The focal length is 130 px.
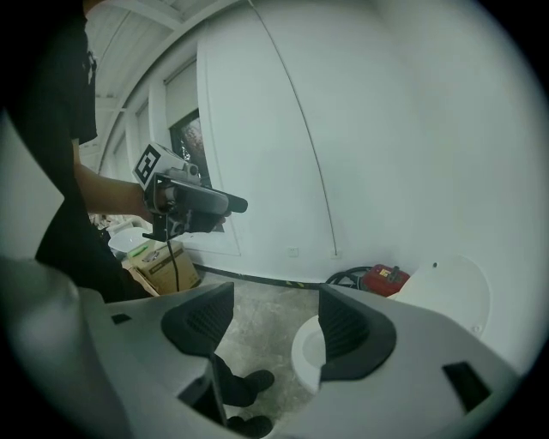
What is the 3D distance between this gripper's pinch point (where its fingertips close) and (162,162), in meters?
0.216

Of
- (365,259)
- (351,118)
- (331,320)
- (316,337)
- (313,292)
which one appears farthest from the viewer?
(313,292)

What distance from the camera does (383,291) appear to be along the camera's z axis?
53.9 centimetres

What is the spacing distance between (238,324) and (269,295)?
0.371 meters

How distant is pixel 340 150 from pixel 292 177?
337 millimetres

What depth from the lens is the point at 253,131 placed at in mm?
756

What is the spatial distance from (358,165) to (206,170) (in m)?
1.371

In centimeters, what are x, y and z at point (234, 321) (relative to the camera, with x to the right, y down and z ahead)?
(-32.7, 81.1, 85.7)

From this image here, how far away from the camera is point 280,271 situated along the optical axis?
1.121m

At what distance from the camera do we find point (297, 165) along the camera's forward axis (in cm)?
77.0

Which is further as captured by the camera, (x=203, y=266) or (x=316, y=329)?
(x=203, y=266)

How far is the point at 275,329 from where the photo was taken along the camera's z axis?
784 millimetres

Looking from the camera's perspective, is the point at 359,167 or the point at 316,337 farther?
the point at 359,167

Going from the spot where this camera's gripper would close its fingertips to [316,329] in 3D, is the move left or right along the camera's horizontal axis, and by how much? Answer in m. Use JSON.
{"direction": "right", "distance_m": 0.183}

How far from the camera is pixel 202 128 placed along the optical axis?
812 mm

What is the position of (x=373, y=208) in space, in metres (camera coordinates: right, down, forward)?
(0.638, -0.077, 0.727)

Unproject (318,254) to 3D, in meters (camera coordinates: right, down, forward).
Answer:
(0.332, 0.260, 0.956)

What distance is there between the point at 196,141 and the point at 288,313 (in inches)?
73.94

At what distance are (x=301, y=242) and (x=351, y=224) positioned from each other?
1.242ft

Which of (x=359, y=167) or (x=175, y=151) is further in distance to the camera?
(x=175, y=151)

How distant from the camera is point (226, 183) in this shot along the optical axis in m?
0.951

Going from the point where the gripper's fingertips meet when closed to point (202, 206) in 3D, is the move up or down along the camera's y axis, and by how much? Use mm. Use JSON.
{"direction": "up", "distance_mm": 72}

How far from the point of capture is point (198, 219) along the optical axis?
0.726 ft

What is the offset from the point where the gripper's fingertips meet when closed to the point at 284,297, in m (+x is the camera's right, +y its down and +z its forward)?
(0.085, 0.631, 0.955)

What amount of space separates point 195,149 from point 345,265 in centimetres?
183.8

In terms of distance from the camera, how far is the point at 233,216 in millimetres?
1042

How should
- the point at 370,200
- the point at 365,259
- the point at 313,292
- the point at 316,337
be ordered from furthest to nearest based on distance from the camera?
the point at 313,292
the point at 365,259
the point at 370,200
the point at 316,337
